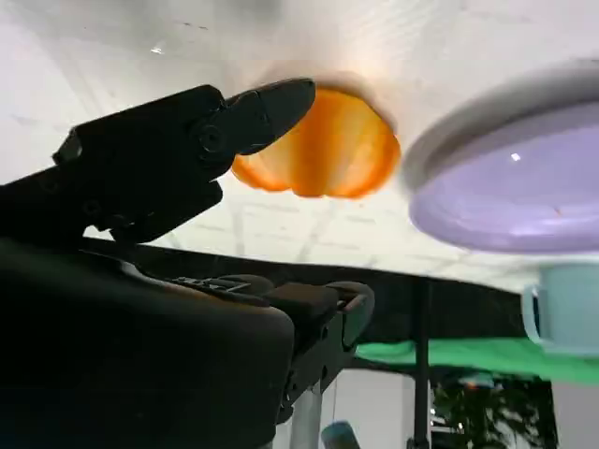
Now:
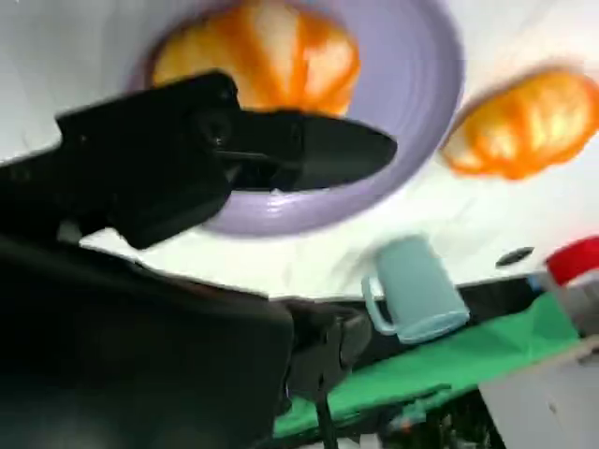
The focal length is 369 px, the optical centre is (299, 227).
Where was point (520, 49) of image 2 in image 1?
out of view
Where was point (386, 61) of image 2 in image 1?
out of view
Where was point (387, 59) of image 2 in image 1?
out of view
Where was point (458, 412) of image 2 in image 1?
[515, 386]
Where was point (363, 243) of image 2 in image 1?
[540, 257]
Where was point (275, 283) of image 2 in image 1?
[437, 263]
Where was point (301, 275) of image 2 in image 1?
[464, 263]
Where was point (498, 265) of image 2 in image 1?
out of view
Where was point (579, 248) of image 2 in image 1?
out of view
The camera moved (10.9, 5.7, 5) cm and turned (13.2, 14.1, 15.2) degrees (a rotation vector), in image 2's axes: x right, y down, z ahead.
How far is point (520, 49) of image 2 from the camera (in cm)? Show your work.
In image 1: out of view, so can't triangulate
Depth: about 22.8 cm
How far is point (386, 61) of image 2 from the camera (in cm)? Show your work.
In image 1: out of view, so can't triangulate
Depth: about 20.9 cm
